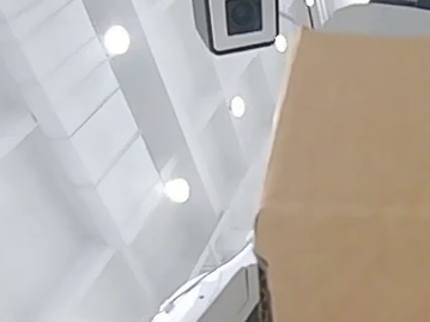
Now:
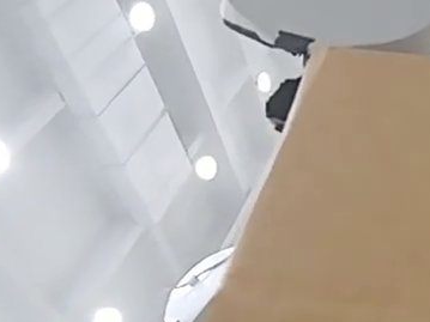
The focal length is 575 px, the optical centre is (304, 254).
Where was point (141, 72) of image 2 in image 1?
[115, 94]
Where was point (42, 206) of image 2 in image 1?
[11, 227]
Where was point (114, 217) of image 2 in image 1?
[85, 238]
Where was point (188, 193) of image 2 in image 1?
[161, 215]
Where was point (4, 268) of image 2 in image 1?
out of view
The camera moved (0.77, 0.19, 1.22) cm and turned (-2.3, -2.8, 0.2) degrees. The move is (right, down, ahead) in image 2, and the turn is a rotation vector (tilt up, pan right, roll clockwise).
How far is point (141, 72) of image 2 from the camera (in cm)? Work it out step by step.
Match in image 1: (115, 94)
Lens distortion: small
Corrected for the turn = (115, 94) rotated by (2.3, 2.8, -0.2) degrees = (143, 72)
Parallax in x = 143 - 141 = 2 px, too small to triangulate
Depth: about 438.0 cm
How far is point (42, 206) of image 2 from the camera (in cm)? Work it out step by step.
Match in image 1: (11, 227)
Lens distortion: small
Corrected for the turn = (11, 227) rotated by (2.3, 2.8, -0.2) degrees = (45, 206)
Parallax in x = 45 - 42 = 3 px, too small to triangulate
Depth: about 389.9 cm
